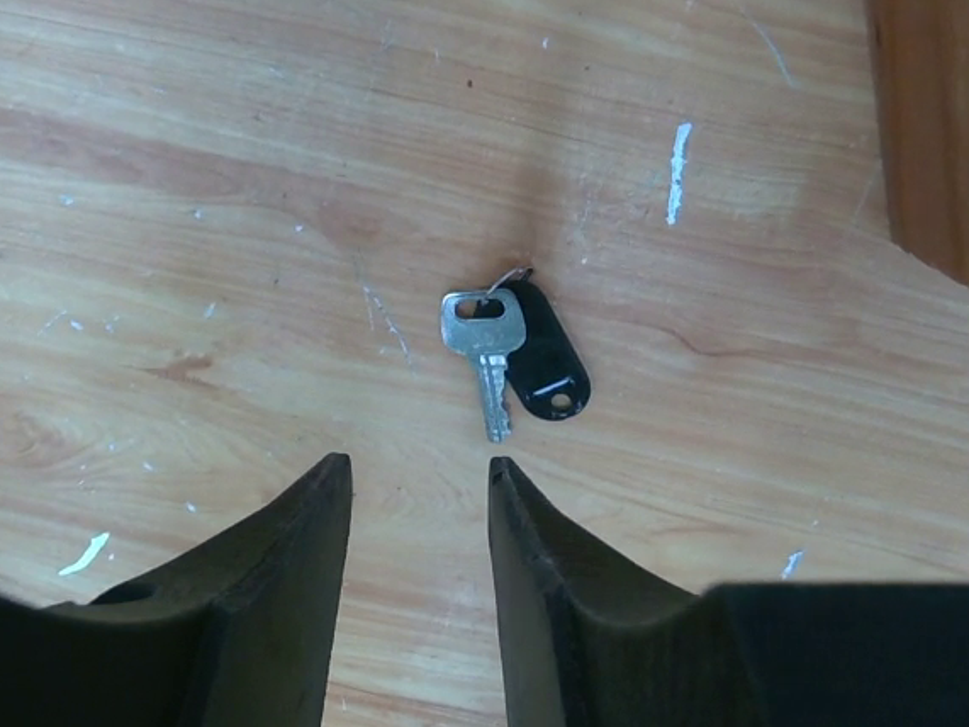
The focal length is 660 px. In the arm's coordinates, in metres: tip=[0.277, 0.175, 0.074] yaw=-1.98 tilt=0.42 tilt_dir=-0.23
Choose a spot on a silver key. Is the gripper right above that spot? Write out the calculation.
Silver key: at (482, 340)
Going straight down, the gripper lands at: (441, 363)
Offset right in the image ≈ 0.013 m
Offset up in the image ≈ 0.010 m
Image right, in the arm's axes = (cos(yaw), sin(yaw)) = (cos(-1.98), sin(-1.98)) = (-0.398, -0.917)
Image up, in the arm's axes = (-sin(yaw), cos(yaw)) = (0.917, -0.398)
Move = offset right × image right + offset up × image up = 0.013 × (-0.398, -0.917) + 0.010 × (0.917, -0.398) = (0.004, -0.016) m
Goal = tip + move = (0.277, 0.175) + (0.004, -0.016) = (0.281, 0.159) m
Length of the move = √(0.004² + (-0.016)²) = 0.016 m
Lined up (within 0.02 m)? 0.016 < 0.02, so yes
